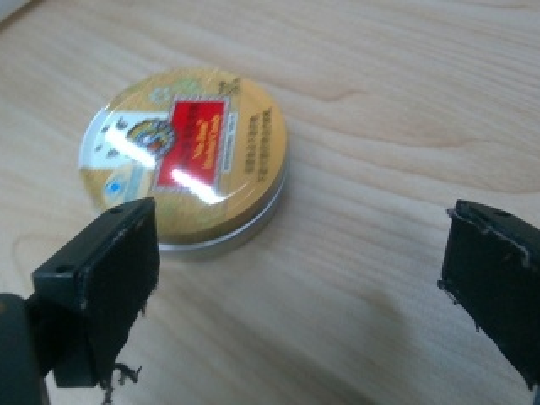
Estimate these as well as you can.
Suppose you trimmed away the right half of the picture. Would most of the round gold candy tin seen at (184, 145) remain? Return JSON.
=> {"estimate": "yes"}
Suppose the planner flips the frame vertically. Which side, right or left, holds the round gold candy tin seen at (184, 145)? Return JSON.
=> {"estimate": "left"}
